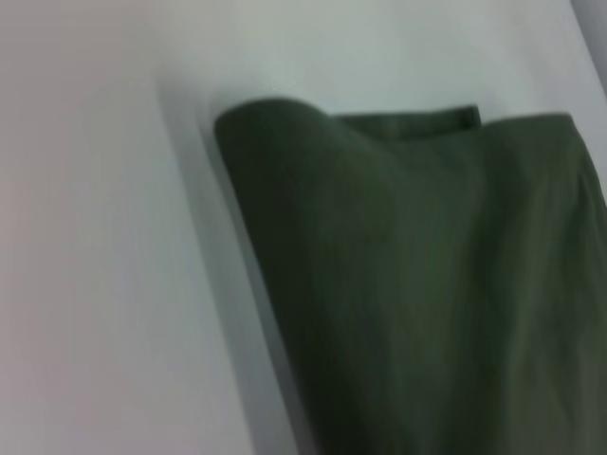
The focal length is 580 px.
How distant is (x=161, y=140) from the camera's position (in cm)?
19.7

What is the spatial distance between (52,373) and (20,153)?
0.200 feet

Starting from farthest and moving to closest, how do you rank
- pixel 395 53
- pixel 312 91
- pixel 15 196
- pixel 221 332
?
pixel 395 53 > pixel 312 91 > pixel 221 332 > pixel 15 196

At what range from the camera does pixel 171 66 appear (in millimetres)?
211

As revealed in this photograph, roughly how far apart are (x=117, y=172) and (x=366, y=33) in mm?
188

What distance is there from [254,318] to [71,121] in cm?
8.6

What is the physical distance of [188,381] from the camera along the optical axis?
0.172 meters

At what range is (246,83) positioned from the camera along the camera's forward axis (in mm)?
236

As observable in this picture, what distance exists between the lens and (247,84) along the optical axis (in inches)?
9.30

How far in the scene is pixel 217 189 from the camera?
20.5 centimetres

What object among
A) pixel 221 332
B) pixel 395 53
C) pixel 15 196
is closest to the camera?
pixel 15 196

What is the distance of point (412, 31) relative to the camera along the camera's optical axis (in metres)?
0.356

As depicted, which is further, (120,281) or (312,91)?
(312,91)

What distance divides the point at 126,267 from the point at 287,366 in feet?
0.223

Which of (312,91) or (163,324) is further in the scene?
(312,91)

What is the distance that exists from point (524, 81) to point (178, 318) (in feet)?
1.295

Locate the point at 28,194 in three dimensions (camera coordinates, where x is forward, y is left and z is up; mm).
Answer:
(158, 73, 10)

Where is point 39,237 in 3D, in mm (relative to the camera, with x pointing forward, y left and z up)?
(155, 69, -2)

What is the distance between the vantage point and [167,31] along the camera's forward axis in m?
0.214

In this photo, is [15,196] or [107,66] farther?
[107,66]

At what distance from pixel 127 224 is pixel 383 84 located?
0.185 m

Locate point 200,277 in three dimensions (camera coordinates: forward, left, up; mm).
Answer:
(187, 31, -15)

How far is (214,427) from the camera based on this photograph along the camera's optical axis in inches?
6.86
